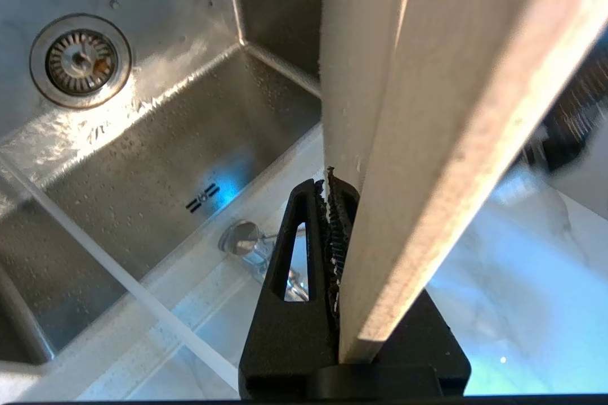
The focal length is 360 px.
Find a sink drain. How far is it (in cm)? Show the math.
Pixel: (79, 51)
Endpoints: (30, 61), (130, 61)
Apparent size = 130 - 30 = 100 px
True size ≈ 11.4 cm
Distance = focal length · true size / apparent size = 360 · 11.4 / 100 = 41.0 cm
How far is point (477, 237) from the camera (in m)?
0.56
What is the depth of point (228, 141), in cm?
52.4
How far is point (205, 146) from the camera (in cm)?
51.9
